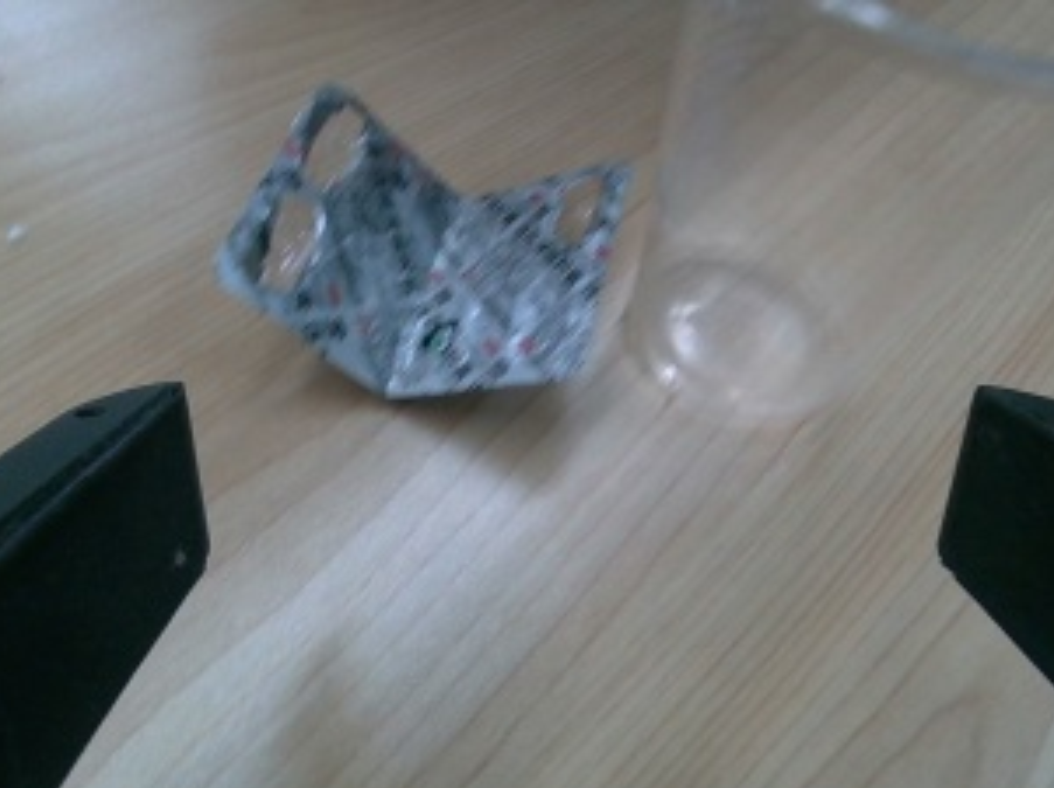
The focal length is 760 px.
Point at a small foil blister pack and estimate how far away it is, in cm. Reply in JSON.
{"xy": [435, 285], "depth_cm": 16.8}
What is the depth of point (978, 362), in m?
0.175
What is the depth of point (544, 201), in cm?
16.6
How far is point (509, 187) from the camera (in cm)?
19.1
